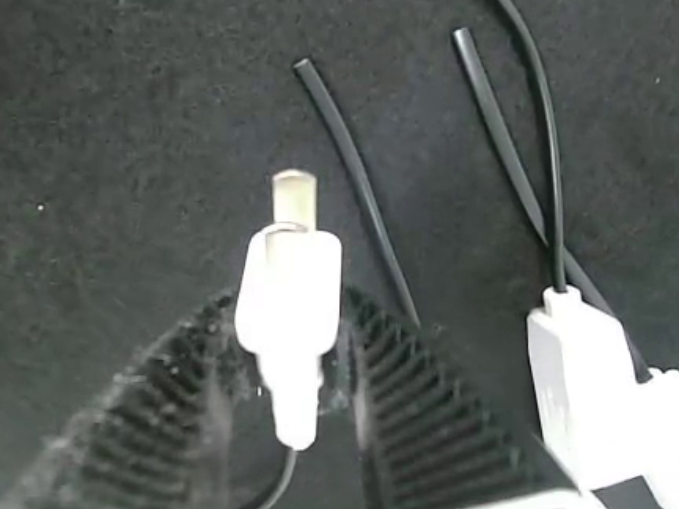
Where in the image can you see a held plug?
[289,292]

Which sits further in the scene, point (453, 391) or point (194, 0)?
point (194, 0)

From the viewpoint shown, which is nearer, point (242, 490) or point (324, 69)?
point (324, 69)

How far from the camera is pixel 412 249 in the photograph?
0.678 ft

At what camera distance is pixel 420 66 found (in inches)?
7.53

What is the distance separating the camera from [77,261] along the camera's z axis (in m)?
0.19

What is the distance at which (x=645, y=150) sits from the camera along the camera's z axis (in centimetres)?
21.5

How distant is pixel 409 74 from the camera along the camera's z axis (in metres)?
0.19

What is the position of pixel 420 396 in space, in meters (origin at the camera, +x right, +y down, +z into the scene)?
(0.012, 0.020, 0.104)

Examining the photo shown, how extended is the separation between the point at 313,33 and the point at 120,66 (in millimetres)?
49

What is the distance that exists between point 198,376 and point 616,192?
157 mm

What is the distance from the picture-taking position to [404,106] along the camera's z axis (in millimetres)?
194

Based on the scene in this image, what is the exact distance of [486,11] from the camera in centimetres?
19.1

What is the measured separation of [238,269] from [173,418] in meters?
0.10

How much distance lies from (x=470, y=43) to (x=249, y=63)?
0.06 metres

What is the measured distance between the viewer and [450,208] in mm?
206

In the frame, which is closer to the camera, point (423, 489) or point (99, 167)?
point (423, 489)

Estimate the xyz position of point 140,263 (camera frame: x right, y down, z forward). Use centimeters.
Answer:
(-5.3, 0.2, 19.0)
